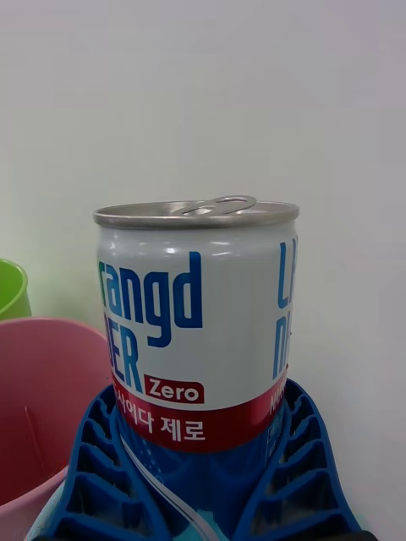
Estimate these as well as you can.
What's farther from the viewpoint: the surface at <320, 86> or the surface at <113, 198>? the surface at <113, 198>
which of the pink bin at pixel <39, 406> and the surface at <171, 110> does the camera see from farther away the pink bin at pixel <39, 406>
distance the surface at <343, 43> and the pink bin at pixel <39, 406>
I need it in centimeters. 39.5 cm
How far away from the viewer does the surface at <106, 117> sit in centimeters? 31.1 cm
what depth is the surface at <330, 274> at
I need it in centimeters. 26.0 cm
